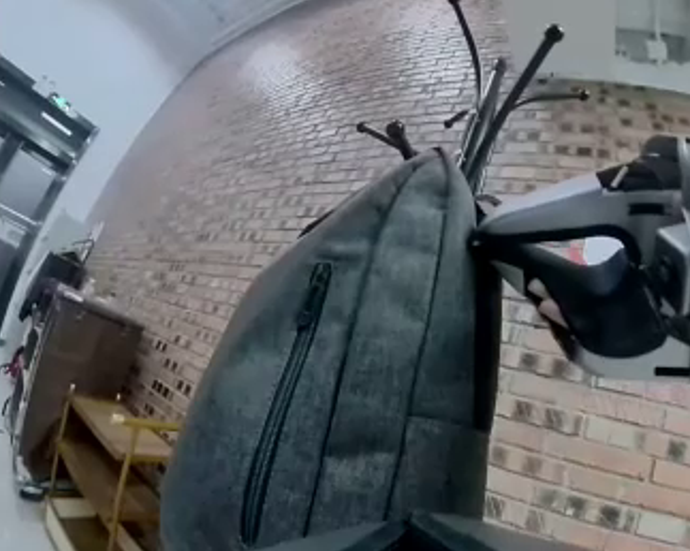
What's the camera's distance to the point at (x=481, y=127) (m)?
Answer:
0.452 m
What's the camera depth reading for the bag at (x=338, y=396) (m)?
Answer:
0.152 m
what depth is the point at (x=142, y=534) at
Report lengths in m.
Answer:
1.008 m
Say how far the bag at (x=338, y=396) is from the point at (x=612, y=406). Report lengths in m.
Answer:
0.713 m
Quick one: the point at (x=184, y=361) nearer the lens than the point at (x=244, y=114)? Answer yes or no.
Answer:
yes
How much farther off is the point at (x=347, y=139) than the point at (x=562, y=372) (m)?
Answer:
0.851 m
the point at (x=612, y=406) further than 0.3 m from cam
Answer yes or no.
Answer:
yes
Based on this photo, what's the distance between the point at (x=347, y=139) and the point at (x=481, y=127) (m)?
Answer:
1.087 m
